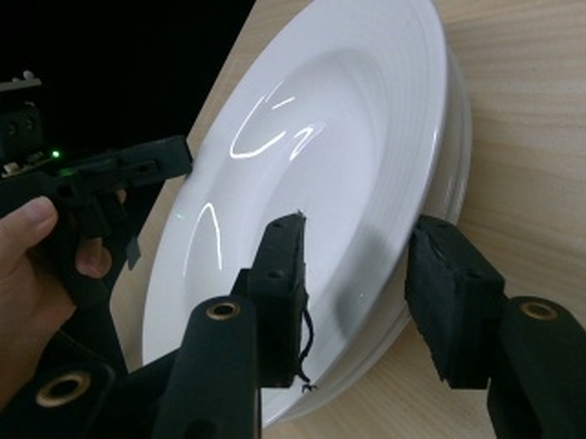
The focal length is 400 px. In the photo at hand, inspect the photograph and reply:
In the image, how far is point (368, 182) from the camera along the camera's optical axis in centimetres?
18.0

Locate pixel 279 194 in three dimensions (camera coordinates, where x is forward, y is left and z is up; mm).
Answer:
(240, 8, 15)

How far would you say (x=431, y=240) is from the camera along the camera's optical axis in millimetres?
84

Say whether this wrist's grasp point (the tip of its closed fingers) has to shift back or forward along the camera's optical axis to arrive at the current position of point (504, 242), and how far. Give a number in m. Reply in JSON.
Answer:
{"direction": "forward", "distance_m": 0.031}

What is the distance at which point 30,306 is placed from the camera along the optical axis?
286 millimetres

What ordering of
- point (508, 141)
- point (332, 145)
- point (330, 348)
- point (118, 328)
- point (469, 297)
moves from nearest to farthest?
point (469, 297) → point (330, 348) → point (508, 141) → point (332, 145) → point (118, 328)

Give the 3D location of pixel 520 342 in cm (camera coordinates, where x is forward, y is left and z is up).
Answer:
(6.0, -3.6, -1.9)

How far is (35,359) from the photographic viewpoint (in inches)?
12.06

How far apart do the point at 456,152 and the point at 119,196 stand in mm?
245

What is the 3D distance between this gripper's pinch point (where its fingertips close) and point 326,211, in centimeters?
8.9

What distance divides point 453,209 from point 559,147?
0.068 meters

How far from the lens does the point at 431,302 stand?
81 mm

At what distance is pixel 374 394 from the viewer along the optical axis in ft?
0.532

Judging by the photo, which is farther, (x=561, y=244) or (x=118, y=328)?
(x=118, y=328)

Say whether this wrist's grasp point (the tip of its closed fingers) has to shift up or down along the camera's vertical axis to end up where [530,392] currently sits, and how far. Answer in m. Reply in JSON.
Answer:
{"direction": "down", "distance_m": 0.018}

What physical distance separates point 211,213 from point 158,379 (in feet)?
0.648

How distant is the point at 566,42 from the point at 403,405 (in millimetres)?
157

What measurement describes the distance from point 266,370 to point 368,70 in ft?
0.482

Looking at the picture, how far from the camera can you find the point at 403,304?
0.111m

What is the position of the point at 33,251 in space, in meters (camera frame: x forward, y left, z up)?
(0.283, 0.176, -0.022)

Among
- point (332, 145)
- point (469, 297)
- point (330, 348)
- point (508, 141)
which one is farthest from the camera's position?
point (332, 145)

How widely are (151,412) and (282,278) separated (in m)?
0.031

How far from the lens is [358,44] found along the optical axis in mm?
184

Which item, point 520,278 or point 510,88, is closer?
point 520,278

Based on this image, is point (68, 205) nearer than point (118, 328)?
Yes

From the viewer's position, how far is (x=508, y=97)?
0.162 meters

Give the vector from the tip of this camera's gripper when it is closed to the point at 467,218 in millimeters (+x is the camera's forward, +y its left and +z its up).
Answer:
(46, -54, 7)
